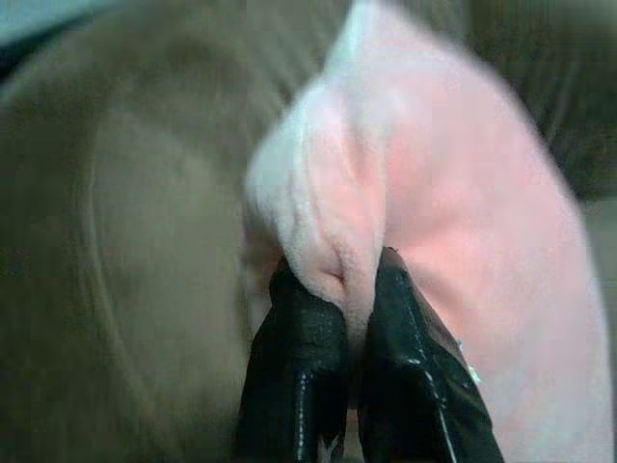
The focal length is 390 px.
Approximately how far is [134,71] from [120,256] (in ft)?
0.557

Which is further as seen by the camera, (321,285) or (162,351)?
(162,351)

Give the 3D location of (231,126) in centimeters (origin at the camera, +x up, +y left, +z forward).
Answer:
(9.3, 6.8, 34.5)

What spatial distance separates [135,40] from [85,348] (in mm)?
268

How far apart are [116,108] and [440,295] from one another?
289 millimetres

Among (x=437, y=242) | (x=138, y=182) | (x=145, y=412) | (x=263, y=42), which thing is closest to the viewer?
(x=437, y=242)

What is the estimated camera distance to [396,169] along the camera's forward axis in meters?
0.094

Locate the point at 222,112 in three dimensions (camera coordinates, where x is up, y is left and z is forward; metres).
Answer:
(0.105, 0.076, 0.342)

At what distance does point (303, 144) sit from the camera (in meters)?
0.077

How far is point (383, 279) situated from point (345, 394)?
2.0 centimetres

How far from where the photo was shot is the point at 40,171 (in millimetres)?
259

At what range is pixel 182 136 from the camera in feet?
1.030

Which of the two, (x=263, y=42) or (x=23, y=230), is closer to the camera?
(x=23, y=230)

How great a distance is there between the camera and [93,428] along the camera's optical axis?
0.600ft

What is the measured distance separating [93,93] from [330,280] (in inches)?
12.33

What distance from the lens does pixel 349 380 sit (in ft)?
0.221

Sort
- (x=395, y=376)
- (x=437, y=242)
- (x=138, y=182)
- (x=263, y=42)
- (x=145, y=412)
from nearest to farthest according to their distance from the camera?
1. (x=395, y=376)
2. (x=437, y=242)
3. (x=145, y=412)
4. (x=138, y=182)
5. (x=263, y=42)

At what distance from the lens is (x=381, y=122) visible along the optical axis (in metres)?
0.093

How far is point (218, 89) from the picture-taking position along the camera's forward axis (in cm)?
34.5

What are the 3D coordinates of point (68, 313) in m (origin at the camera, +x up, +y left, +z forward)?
(-0.042, 0.126, 0.207)

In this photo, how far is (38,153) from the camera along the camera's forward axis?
0.267m

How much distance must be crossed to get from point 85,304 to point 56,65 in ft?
0.725

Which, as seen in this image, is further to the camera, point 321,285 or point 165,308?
point 165,308
